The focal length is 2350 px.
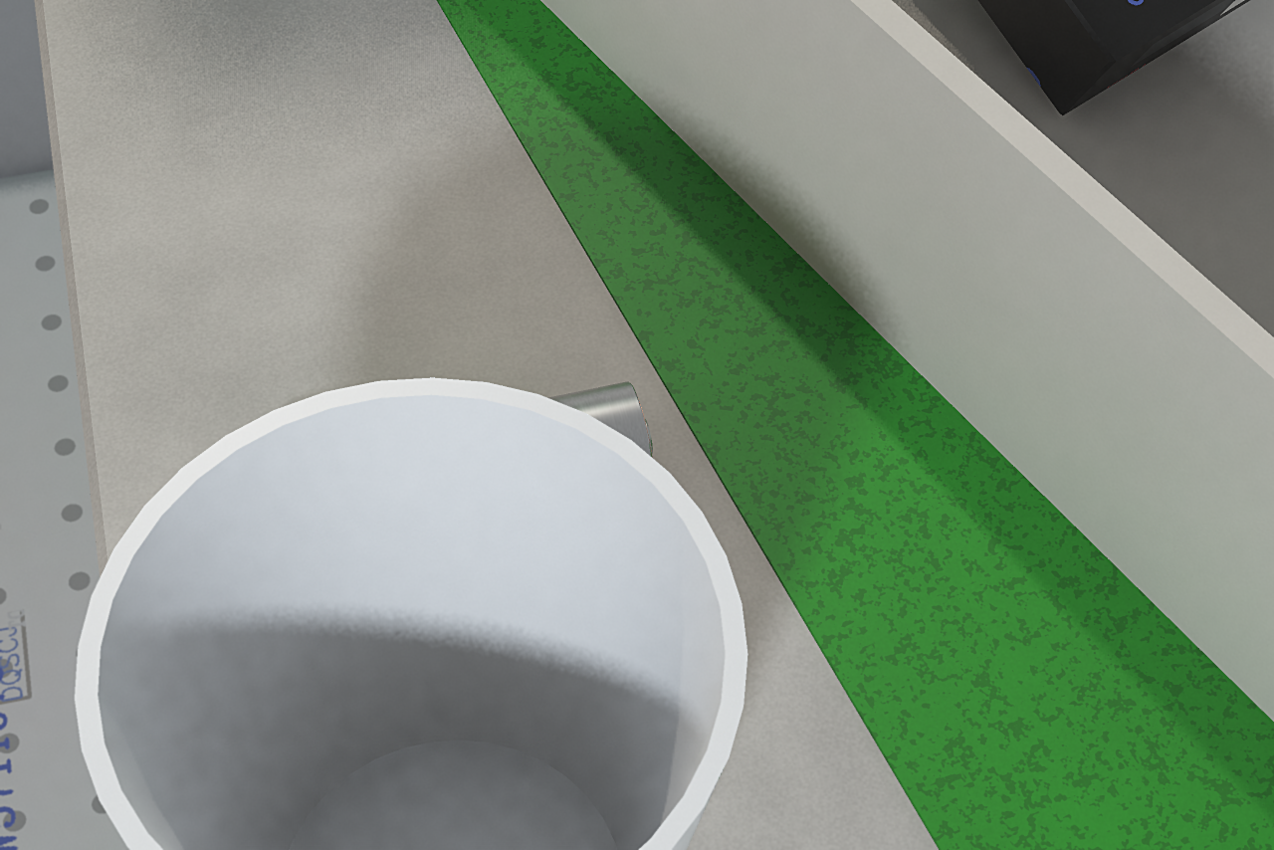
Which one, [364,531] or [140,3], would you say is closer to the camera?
[364,531]

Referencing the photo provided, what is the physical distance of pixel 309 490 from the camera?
345mm

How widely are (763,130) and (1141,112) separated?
0.085 metres

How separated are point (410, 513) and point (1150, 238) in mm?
122

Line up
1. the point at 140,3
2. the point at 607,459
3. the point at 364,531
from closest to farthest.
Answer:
the point at 607,459 → the point at 364,531 → the point at 140,3

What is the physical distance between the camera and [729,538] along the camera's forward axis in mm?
424

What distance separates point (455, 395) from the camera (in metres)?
0.336

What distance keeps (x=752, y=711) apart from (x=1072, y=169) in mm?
107

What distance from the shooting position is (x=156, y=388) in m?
0.443

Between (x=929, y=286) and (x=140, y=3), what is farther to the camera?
(x=140, y=3)

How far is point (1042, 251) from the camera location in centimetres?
38.6

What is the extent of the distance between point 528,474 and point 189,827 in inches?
2.78

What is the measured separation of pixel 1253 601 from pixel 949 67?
0.102 m

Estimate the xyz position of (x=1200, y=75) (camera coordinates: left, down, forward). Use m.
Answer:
(-0.116, -0.072, 0.483)

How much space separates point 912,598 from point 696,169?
106 mm

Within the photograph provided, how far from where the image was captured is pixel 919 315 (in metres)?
0.432

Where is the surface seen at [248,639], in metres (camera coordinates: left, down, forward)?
(0.059, 0.032, 0.354)

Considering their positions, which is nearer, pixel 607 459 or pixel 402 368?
pixel 607 459

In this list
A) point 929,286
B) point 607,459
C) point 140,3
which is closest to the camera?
point 607,459

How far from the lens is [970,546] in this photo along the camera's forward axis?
42.2cm

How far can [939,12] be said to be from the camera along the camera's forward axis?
0.493 meters

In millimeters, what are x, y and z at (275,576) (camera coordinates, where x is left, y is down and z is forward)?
(54, 23, 352)

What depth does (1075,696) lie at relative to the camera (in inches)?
15.96
